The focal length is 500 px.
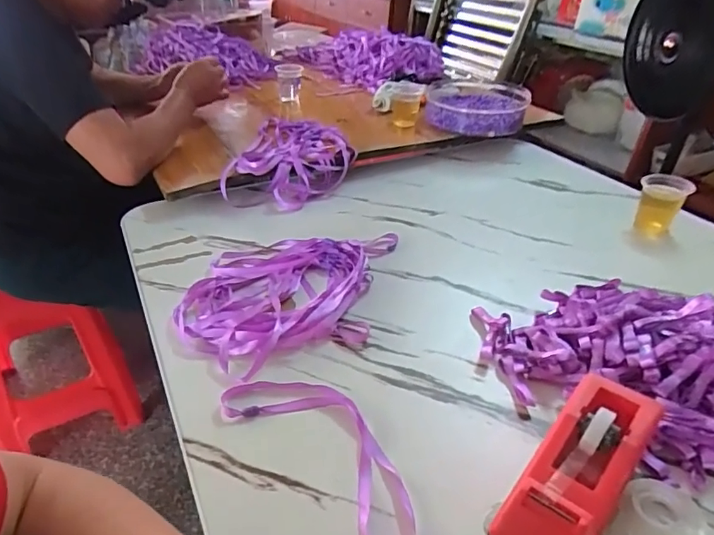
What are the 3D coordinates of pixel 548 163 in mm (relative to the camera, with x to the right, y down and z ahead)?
(350, -189, 987)

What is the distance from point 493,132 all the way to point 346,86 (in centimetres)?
53.6

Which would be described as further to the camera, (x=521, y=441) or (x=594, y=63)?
(x=594, y=63)

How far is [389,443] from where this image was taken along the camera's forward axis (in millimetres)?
437

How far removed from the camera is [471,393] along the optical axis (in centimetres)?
49.5

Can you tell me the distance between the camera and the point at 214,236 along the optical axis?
74.8 cm

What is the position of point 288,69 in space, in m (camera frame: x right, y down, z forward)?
(-0.165, -0.459, 1.213)

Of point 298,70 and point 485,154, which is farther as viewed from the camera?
point 298,70

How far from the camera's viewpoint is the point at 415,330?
0.57 meters

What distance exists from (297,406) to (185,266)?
0.993ft

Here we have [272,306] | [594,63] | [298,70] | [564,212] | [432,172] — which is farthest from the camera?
[594,63]

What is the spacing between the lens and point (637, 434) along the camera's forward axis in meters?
0.37

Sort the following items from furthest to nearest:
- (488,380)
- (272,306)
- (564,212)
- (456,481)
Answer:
(564,212) > (272,306) > (488,380) > (456,481)

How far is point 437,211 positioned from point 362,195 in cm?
13.1

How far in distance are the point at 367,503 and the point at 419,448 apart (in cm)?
7.2

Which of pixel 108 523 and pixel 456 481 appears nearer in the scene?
pixel 108 523

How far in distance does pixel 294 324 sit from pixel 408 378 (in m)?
0.14

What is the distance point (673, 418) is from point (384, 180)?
609mm

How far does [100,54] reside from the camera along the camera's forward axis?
150.5 cm

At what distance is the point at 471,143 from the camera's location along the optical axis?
1.06 meters

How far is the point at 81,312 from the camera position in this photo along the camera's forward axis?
119.8 centimetres

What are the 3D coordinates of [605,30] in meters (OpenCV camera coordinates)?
(0.852, -0.813, 1.908)

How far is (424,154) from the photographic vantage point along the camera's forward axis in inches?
40.33
